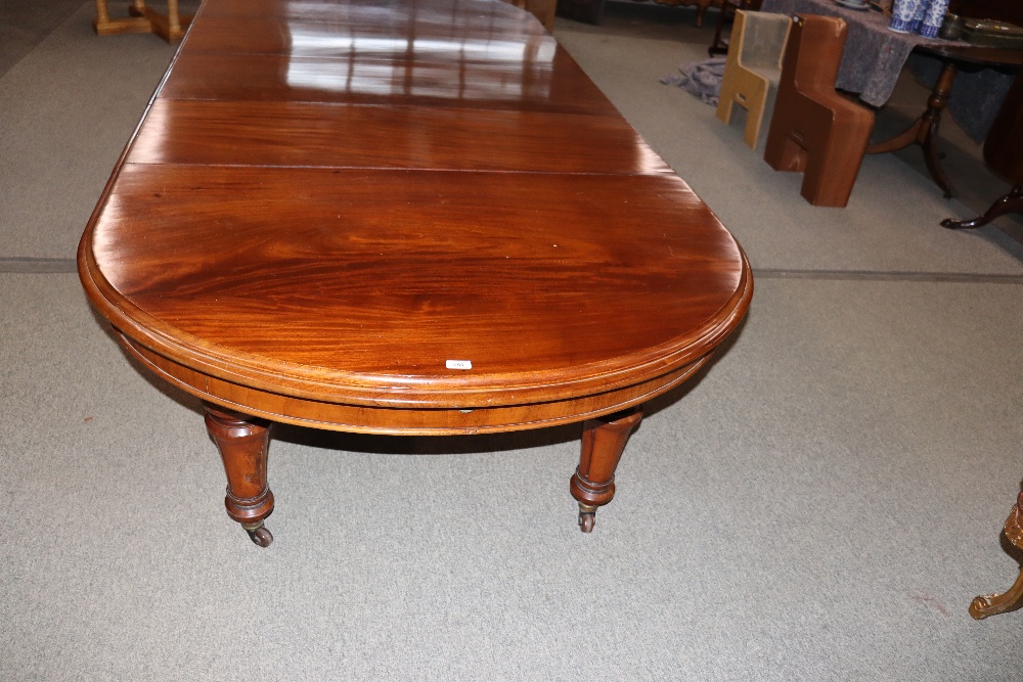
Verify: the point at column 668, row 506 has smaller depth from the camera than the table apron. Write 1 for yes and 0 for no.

0

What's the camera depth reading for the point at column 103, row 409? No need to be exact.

about 2.7 m

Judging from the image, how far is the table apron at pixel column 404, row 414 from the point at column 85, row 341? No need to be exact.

about 1.3 m

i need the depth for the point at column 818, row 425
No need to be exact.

about 2.9 m

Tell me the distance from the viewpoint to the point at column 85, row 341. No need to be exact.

about 2.9 m

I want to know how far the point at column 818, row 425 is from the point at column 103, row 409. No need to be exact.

about 1.8 m

